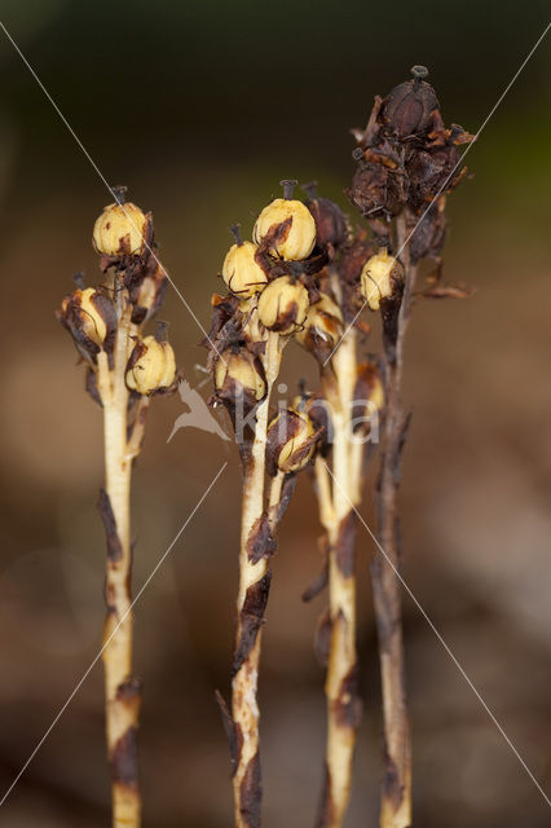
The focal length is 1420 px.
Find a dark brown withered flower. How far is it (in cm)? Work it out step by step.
Position in the image: (405, 153)
Endpoints: (375, 230), (427, 73)
Size in pixels = √((427 - 375)² + (230 - 73)²) = 165 px
Physical size ≈ 2.0 cm
Depth = focal length × physical size / size in pixels = 1420 × 2.0 / 165 = 17.2 cm
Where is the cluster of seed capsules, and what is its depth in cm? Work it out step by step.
Position in the image: (290, 311)
Endpoints: (246, 450), (324, 199)
Size in pixels = √((324 - 246)² + (450 - 199)²) = 263 px
Physical size ≈ 3.1 cm
Depth = focal length × physical size / size in pixels = 1420 × 3.1 / 263 = 16.7 cm
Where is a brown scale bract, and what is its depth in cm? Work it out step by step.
Position in the image: (251, 619)
Endpoints: (234, 674), (268, 571)
Size in pixels = √((268 - 234)² + (674 - 571)²) = 108 px
Physical size ≈ 1.3 cm
Depth = focal length × physical size / size in pixels = 1420 × 1.3 / 108 = 17.1 cm
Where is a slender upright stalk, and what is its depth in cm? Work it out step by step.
Position in the image: (120, 578)
Endpoints: (120, 291), (120, 827)
Size in pixels = 827 - 291 = 536 px
Physical size ≈ 7.1 cm
Depth = focal length × physical size / size in pixels = 1420 × 7.1 / 536 = 18.8 cm
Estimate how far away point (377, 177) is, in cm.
17.6
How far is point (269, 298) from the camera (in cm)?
16.3
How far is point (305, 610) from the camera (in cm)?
26.3
